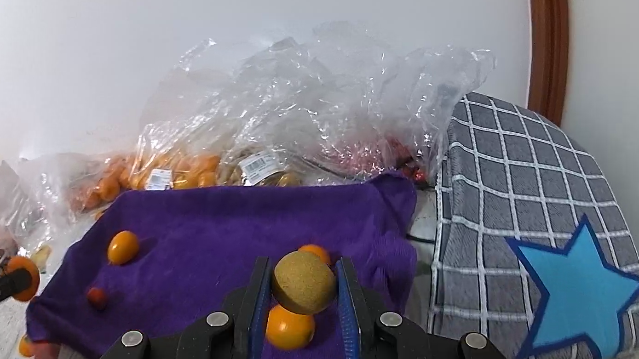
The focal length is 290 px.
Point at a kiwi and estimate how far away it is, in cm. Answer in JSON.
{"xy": [304, 286], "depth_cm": 10.3}
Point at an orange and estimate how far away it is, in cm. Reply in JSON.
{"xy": [289, 331], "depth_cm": 16.9}
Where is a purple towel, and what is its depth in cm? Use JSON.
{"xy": [202, 240], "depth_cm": 28.8}
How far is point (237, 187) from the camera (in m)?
0.304
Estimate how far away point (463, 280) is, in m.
0.183
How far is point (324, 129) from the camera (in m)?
0.336
